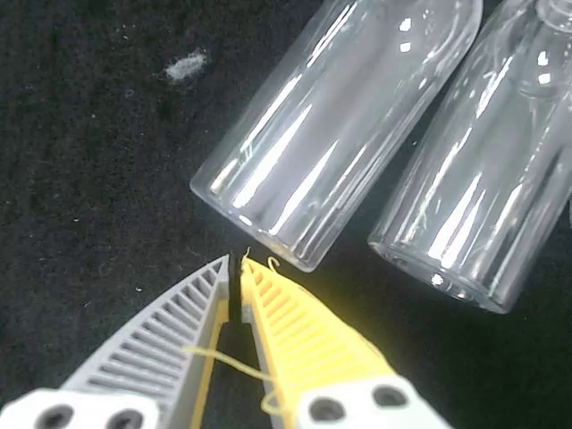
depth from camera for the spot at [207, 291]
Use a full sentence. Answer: The estimated depth of the spot at [207, 291] from the camera is 11.5 cm.
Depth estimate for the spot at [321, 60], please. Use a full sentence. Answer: The camera sees the spot at [321, 60] at a depth of 12.9 cm.
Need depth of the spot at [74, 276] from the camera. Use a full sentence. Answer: Looking through the camera, the spot at [74, 276] is about 13.3 cm away.
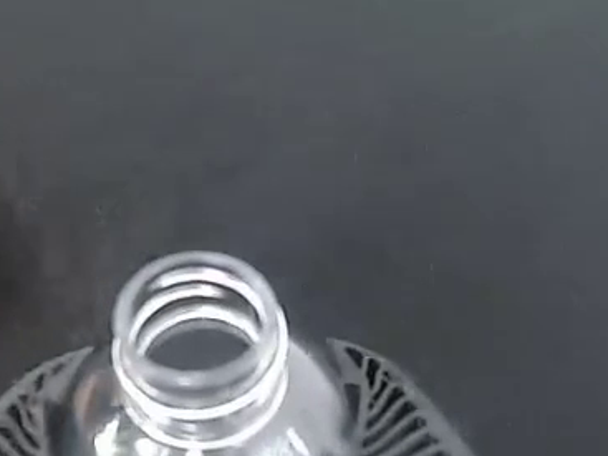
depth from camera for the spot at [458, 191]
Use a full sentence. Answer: The estimated depth of the spot at [458, 191] from the camera is 24.7 cm.
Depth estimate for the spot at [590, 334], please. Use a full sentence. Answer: The camera sees the spot at [590, 334] at a depth of 22.8 cm.
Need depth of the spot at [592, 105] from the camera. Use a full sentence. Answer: Looking through the camera, the spot at [592, 105] is about 27.3 cm away.
